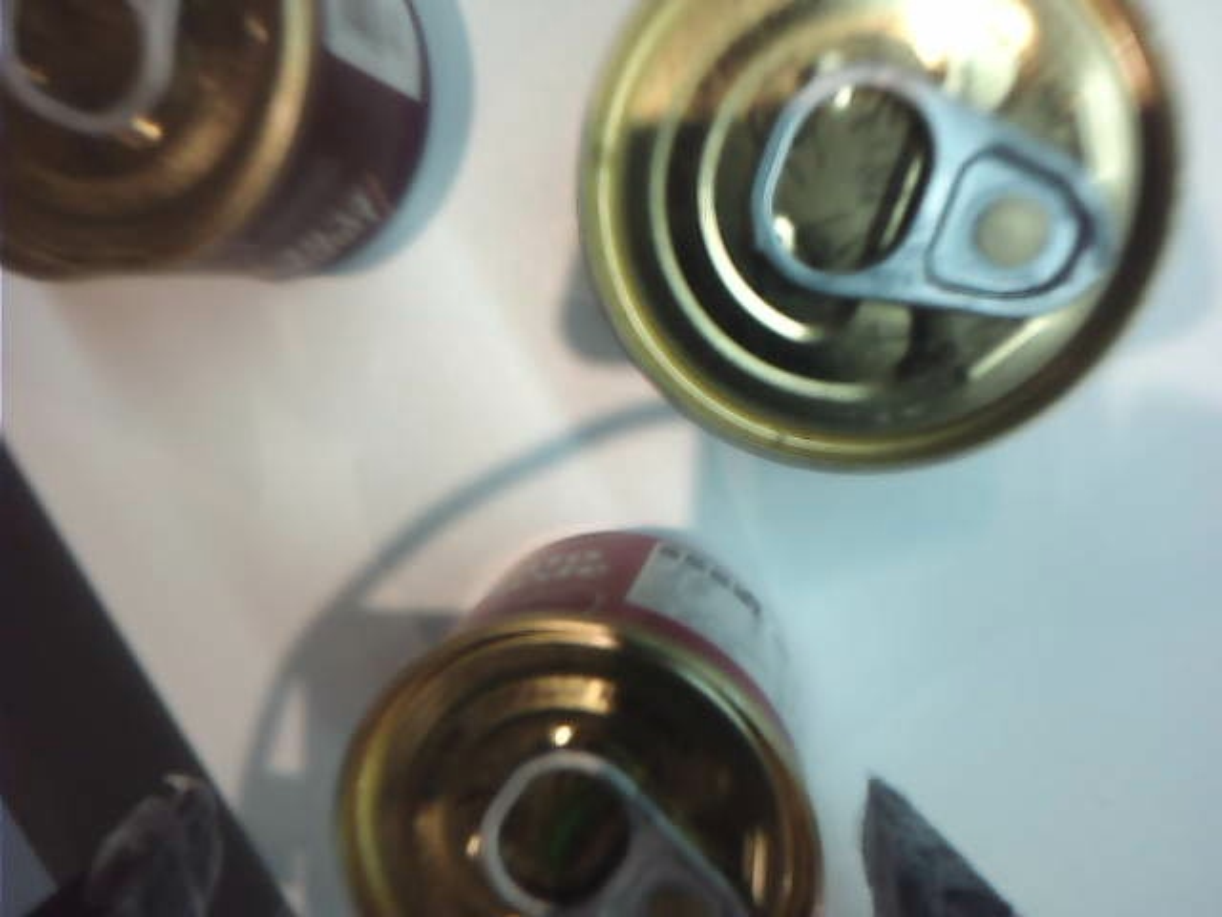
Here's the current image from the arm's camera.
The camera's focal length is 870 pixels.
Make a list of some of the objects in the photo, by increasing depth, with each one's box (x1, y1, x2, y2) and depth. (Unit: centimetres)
gold tin can: [580, 0, 1174, 468], 8.3 cm
gold tin can: [0, 0, 428, 277], 9.0 cm
gold tin can: [340, 533, 823, 917], 9.6 cm

